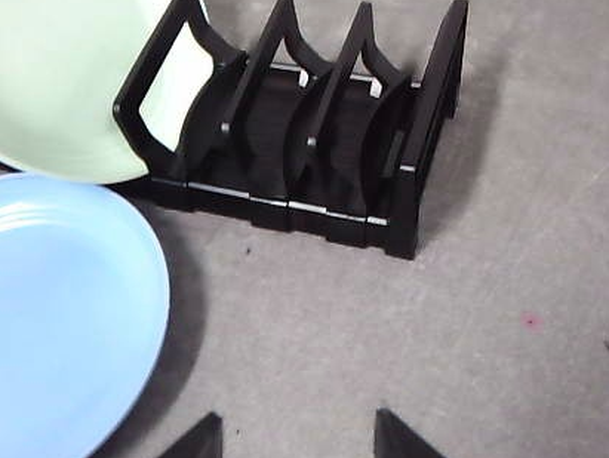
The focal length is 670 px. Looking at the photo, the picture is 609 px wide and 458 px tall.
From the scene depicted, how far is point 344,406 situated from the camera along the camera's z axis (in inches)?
12.88

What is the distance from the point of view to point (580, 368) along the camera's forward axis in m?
0.325

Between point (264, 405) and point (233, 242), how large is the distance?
102 millimetres

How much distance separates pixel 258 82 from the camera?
1.193 ft

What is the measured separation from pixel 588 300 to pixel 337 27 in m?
0.255

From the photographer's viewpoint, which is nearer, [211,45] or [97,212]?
[97,212]

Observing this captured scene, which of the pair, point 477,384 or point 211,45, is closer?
point 477,384

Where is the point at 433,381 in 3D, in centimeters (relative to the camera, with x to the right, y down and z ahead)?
(6.4, 7.6, 32.9)

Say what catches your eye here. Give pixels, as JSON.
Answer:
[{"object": "rack", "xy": [298, 128]}]

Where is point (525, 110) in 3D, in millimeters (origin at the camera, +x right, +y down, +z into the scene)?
(135, -72, 419)

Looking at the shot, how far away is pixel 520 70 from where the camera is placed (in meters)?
0.437

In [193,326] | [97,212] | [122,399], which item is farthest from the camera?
[97,212]

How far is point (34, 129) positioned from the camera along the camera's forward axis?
37.4 centimetres

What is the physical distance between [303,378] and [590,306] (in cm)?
15.1

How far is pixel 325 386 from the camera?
334 millimetres

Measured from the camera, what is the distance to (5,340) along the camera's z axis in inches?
14.25

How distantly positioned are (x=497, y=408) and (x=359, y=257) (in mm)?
109

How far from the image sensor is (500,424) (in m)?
0.314
